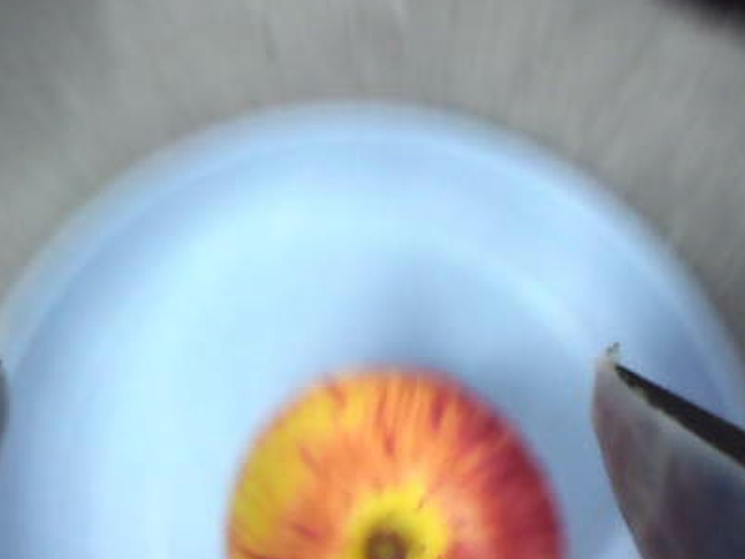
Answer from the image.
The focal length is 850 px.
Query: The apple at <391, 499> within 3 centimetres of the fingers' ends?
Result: No.
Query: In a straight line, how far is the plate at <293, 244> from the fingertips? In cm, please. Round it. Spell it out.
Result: Twelve centimetres.
